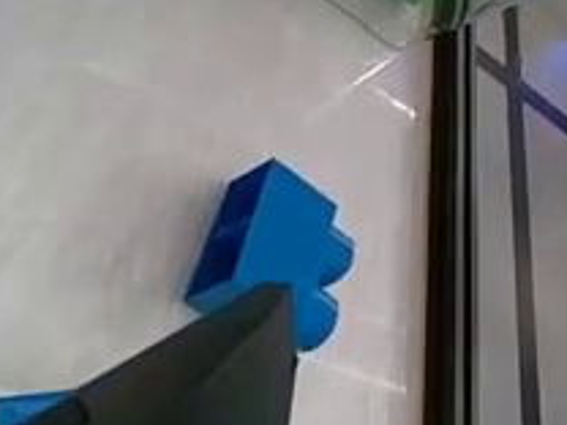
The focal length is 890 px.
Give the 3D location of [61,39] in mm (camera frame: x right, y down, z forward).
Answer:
(-85, -69, 368)

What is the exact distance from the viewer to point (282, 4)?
1.530ft

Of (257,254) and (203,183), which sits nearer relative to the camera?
(257,254)

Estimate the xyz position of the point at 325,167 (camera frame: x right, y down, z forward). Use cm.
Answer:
(2.3, -2.3, 44.6)

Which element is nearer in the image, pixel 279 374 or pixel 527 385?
pixel 279 374

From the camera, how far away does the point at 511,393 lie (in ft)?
6.170

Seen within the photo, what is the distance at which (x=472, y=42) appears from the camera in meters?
0.561

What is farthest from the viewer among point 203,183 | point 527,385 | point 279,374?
point 527,385

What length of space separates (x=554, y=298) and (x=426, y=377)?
1780 mm

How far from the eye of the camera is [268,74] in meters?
0.441

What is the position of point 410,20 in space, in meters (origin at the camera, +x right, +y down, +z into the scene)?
(0.079, -0.118, 0.536)

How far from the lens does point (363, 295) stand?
433 millimetres

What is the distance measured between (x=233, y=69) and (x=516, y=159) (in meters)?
1.891

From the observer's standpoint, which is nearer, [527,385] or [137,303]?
[137,303]

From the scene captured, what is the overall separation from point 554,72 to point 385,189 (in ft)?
7.276

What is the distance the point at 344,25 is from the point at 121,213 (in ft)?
0.646

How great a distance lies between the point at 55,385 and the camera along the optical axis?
321mm

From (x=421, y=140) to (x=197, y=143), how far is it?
160 mm

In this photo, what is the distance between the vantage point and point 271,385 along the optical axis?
0.099 m

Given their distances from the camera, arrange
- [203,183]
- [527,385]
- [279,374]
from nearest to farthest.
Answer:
1. [279,374]
2. [203,183]
3. [527,385]

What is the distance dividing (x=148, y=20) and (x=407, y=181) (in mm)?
166

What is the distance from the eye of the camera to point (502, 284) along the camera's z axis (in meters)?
1.992

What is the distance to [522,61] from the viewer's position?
7.900 ft
